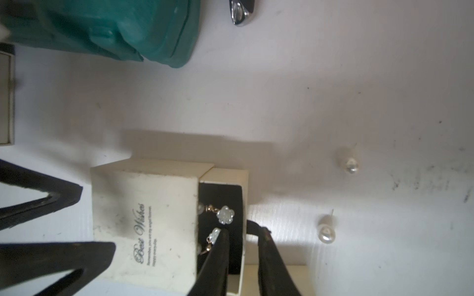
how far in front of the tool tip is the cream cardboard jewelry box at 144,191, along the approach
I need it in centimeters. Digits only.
2.3
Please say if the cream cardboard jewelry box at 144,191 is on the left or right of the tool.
left
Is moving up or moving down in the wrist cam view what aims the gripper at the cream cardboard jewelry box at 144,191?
up
